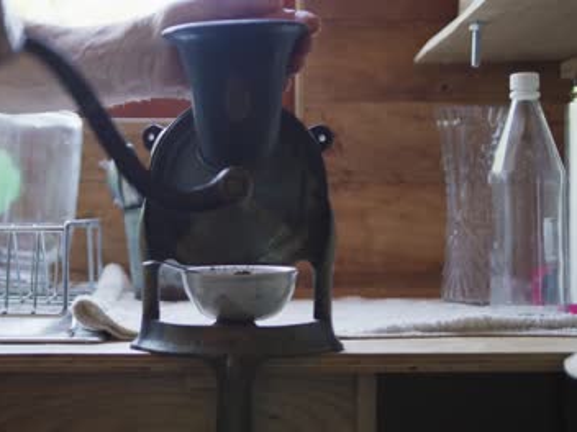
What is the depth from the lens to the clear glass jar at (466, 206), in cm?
122.4
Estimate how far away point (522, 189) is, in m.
1.12
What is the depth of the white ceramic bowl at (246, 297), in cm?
81.0
